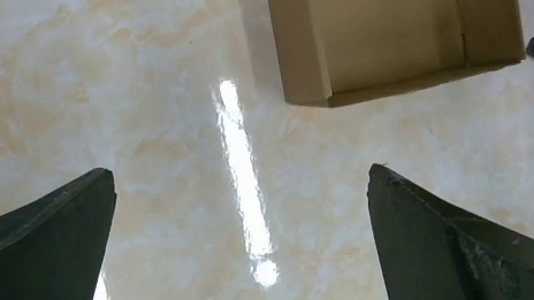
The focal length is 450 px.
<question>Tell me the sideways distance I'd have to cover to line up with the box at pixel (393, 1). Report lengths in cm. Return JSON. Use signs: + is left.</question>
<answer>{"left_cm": -12.1}</answer>
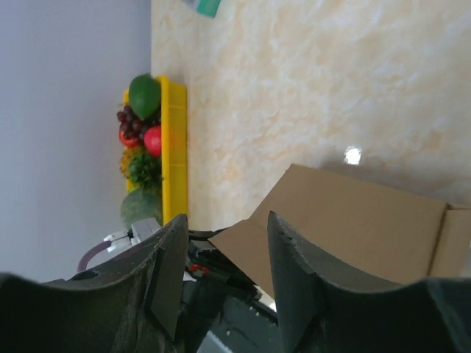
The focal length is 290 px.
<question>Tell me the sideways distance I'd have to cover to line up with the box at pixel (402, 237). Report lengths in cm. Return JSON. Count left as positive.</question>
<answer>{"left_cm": -13.3}</answer>
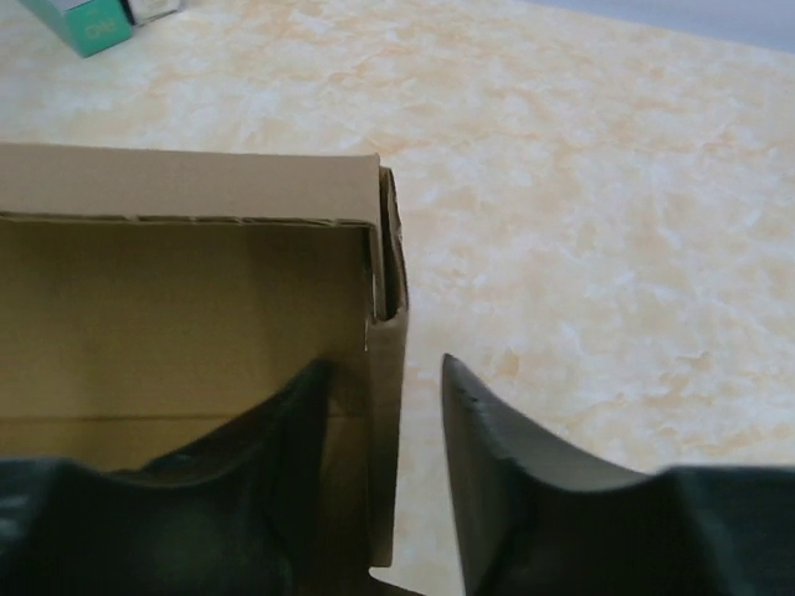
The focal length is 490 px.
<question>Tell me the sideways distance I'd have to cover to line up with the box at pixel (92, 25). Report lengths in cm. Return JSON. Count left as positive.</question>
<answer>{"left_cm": 25.0}</answer>
